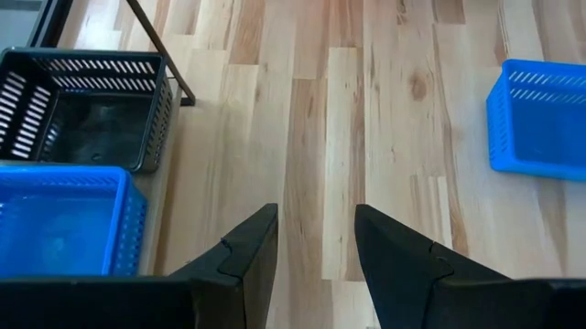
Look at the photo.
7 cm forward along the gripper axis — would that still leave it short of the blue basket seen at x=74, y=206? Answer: yes
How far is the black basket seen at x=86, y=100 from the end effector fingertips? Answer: 33.5 cm
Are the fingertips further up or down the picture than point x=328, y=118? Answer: down
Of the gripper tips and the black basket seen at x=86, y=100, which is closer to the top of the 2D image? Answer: the black basket seen at x=86, y=100
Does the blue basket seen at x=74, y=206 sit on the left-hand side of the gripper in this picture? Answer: yes
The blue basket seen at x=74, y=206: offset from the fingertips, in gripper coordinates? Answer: 21.8 cm left, 7.4 cm down and 14.9 cm forward
